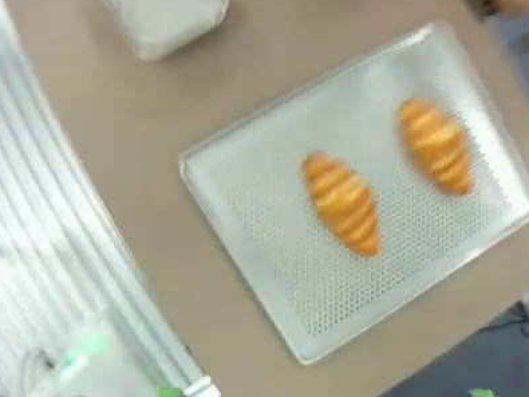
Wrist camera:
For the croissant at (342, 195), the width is 7.1 cm.
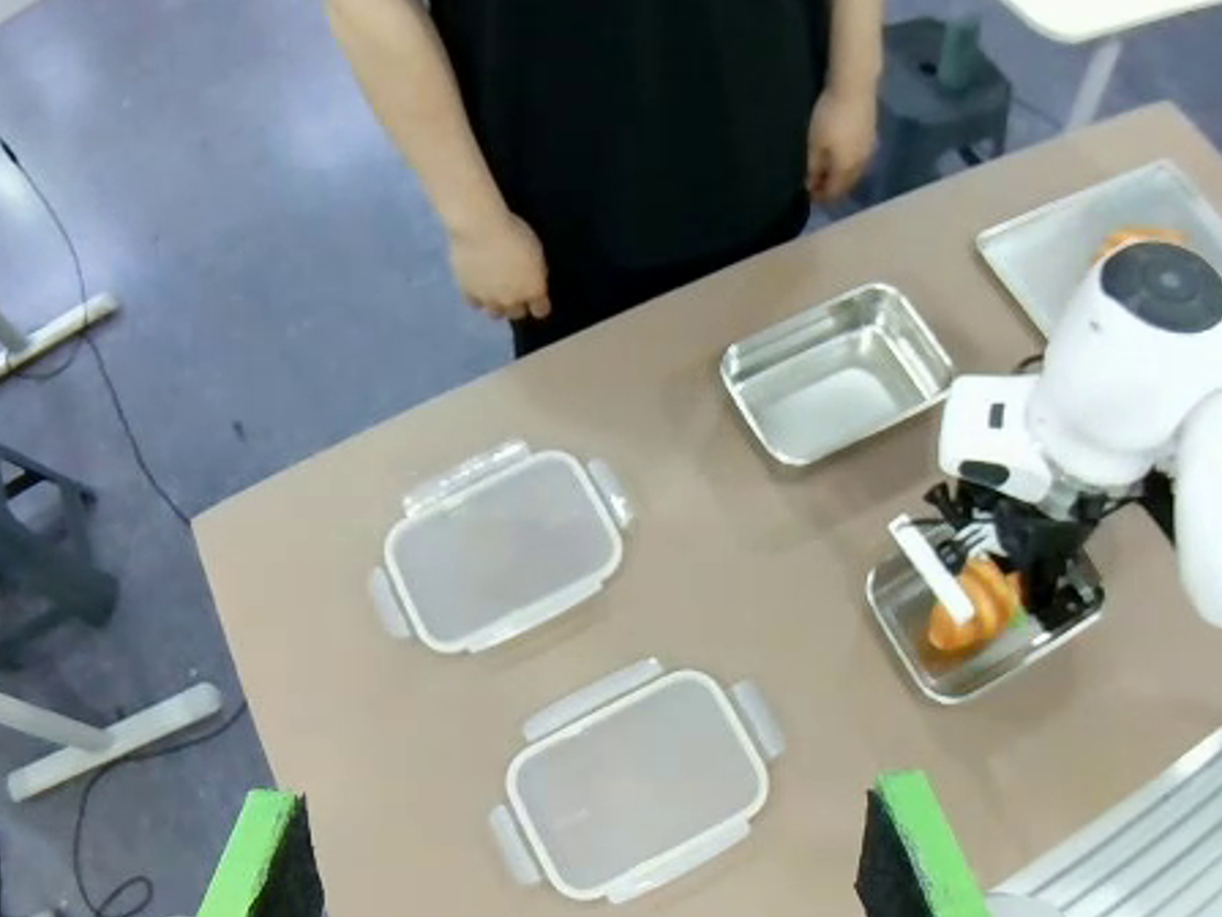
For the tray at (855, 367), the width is 12.1 cm.
